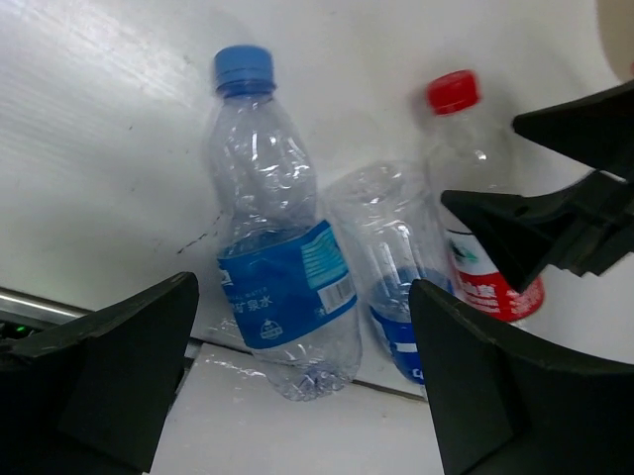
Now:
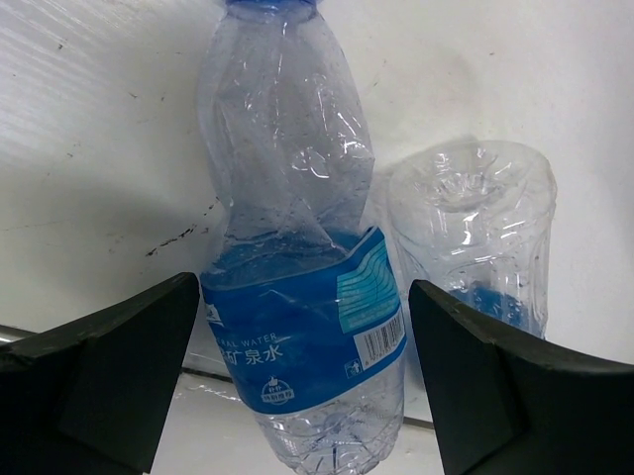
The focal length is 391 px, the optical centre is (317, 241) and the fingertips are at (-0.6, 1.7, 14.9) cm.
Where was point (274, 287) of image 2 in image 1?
[263, 255]
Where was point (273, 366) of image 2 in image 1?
[267, 311]
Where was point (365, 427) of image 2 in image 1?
[334, 360]
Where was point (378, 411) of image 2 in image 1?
[341, 346]
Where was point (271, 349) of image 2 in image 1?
[265, 298]
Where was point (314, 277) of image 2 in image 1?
[287, 246]
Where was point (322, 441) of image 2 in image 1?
[304, 367]
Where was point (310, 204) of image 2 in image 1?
[280, 204]
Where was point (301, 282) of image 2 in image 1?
[279, 250]
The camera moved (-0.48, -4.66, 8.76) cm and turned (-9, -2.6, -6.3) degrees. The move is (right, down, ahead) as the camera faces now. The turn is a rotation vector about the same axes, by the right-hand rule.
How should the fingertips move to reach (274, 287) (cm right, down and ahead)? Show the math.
In image 1: (263, 255)
Lens distortion: small
Corrected for the turn = (263, 255) rotated by (9, 2.6, 6.3) degrees = (283, 188)
Disparity in y = 188 - 287 = -99 px
Pixels from centre = 188 - 241 = -53 px
Depth = (focal length * move down - pixels from centre * move ahead) / disparity = (391 * (-4.66) - (-53) * 8.76) / (-99) = (-1822.06 - (-464.28)) / (-99) = -1357.78 / (-99) = 13.7 cm
Right of the camera = (x - centre x) * depth / focal length = (274 - 317) * 13.7 / 391 = -1.5 cm
Down from the camera = (y - centre y) * depth / focal length = (287 - 241) * 13.7 / 391 = 1.6 cm
Offset = (right, down, depth) - fingertips = (-1.5, 1.6, 13.7) - (-0.6, 1.7, 14.9) = (-0.9, -0.1, -1.2) cm
Is that point where the fingertips would close? yes
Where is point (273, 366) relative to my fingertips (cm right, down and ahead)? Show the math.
In image 1: (267, 311)
Lens distortion: small
Corrected for the turn = (267, 311) rotated by (9, 2.6, 6.3) degrees = (282, 244)
Disparity in y = 244 - 366 = -122 px
Pixels from centre = 244 - 241 = 3 px
Depth = (focal length * move down - pixels from centre * move ahead) / disparity = (391 * (-4.66) - 3 * 8.76) / (-122) = (-1822.06 - 26.28) / (-122) = -1848.34 / (-122) = 15.2 cm
Right of the camera = (x - centre x) * depth / focal length = (273 - 317) * 15.2 / 391 = -1.7 cm
Down from the camera = (y - centre y) * depth / focal length = (366 - 241) * 15.2 / 391 = 4.9 cm
Offset = (right, down, depth) - fingertips = (-1.7, 4.9, 15.2) - (-0.6, 1.7, 14.9) = (-1.1, 3.2, 0.3) cm
Is that point where the fingertips would close? no
